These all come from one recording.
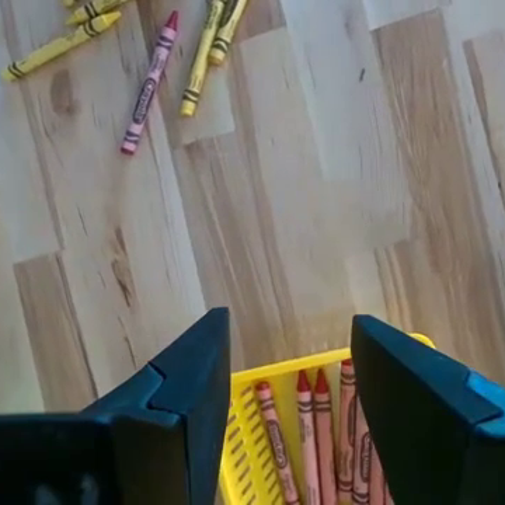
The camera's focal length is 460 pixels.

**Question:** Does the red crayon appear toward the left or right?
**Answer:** left

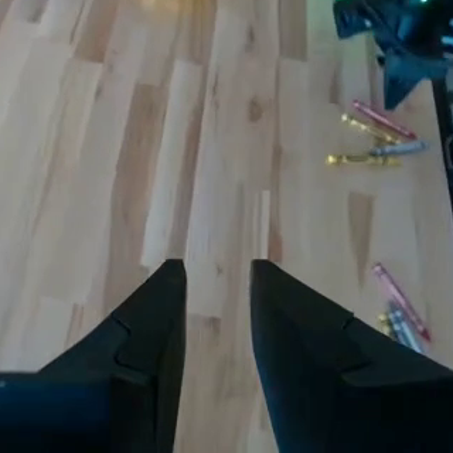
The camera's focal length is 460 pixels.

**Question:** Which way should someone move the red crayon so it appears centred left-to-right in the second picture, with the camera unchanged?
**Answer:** left

